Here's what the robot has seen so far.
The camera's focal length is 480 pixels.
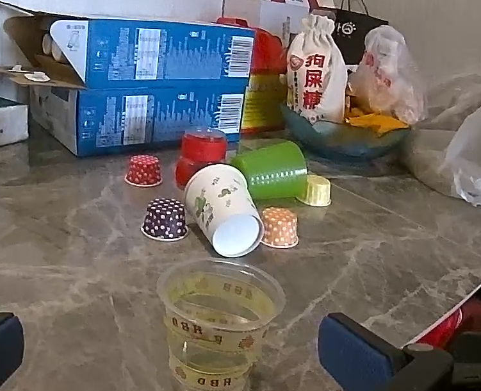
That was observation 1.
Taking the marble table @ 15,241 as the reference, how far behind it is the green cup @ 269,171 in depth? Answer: The green cup @ 269,171 is 6.0 inches farther back.
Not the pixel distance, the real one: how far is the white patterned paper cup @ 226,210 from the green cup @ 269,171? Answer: Estimated: 5.9 inches.
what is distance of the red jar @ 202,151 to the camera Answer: 23.4 inches from the camera.
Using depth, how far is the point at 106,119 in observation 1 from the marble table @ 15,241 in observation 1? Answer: That's roughly 11.5 inches.
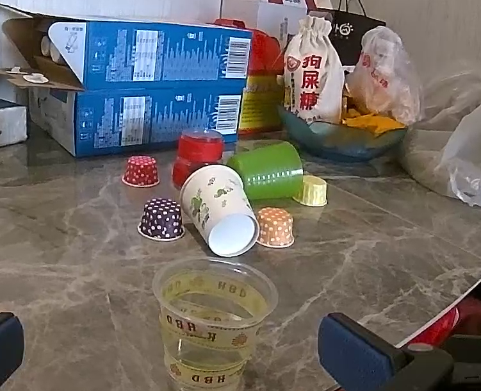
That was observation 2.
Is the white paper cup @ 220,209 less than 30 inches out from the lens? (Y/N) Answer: Y
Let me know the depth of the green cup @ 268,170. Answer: It's about 23.3 inches away.
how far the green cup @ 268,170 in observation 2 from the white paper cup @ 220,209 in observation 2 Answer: Somewhere around 6.1 inches.
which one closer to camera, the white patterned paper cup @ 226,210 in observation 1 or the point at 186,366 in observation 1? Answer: It looks like the point at 186,366 in observation 1 is nearer.
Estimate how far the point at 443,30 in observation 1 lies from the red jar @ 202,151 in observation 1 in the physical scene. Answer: ~31.9 inches
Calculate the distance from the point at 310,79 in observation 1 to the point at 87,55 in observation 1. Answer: About 14.3 inches, straight-line.
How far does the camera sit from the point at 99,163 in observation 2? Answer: 26.4 inches, roughly.
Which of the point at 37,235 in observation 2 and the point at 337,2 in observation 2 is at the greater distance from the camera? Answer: The point at 337,2 in observation 2 is deeper.
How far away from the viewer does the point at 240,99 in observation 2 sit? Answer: Close to 33.1 inches.
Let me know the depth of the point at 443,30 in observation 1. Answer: It's 41.8 inches away.
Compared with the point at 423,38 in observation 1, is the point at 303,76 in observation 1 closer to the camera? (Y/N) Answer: Y
